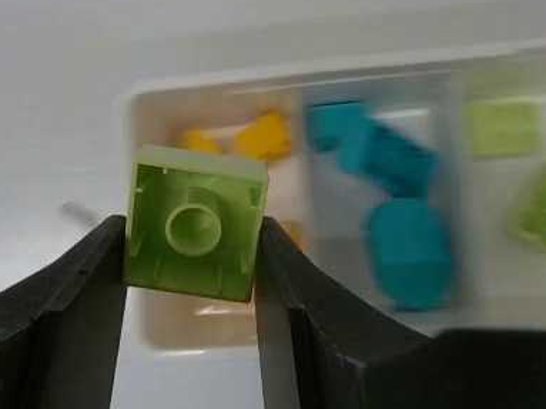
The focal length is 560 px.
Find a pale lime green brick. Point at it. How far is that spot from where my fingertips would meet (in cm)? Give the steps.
Where the fingertips would meet: at (190, 230), depth ≈ 14.9 cm
Pale lime green brick: at (505, 127), depth ≈ 34.5 cm
Ahead = object depth - fingertip depth = 34.5 - 14.9 = 19.6 cm
Right of the fingertips ≈ 18.8 cm
Down from the fingertips ≈ -3.8 cm
Distance = √(ahead² + right² + down²) = √(19.6² + 18.8² + (-3.8)²) = 27.4 cm
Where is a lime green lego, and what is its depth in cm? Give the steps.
Position in the image: (194, 218)
Edge pixels: (183, 293), (204, 152)
Size in the image = √((204 - 183)² + (293 - 152)²) = 143 px
Real size ≈ 3.4 cm
Distance from the camera = focal length × real size / size in the image = 560 × 3.4 / 143 = 13.3 cm
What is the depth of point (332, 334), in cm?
7.3
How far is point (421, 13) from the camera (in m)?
0.37
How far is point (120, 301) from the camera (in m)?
0.13
